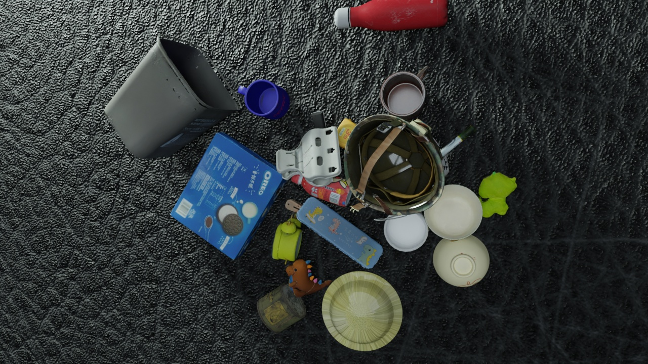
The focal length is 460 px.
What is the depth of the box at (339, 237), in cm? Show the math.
Endpoints: (302, 205), (378, 260)
Physical size ≈ 20.9 cm
Size in the image = √((378 − 302)² + (260 − 205)²) = 94 px
Depth = focal length × physical size / size in the image = 460 × 20.9 / 94 = 102.3 cm
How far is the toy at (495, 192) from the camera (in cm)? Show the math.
Endpoints: (497, 172), (497, 214)
Physical size ≈ 8.9 cm
Size in the image = 214 − 172 = 42 px
Depth = focal length × physical size / size in the image = 460 × 8.9 / 42 = 97.5 cm
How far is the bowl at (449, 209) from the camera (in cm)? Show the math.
Endpoints: (473, 192), (438, 235)
Physical size ≈ 11.8 cm
Size in the image = √((473 − 438)² + (235 − 192)²) = 55 px
Depth = focal length × physical size / size in the image = 460 × 11.8 / 55 = 98.7 cm
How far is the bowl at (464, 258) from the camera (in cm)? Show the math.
Endpoints: (432, 261), (489, 261)
Physical size ≈ 11.9 cm
Size in the image = 489 − 432 = 57 px
Depth = focal length × physical size / size in the image = 460 × 11.9 / 57 = 96.0 cm
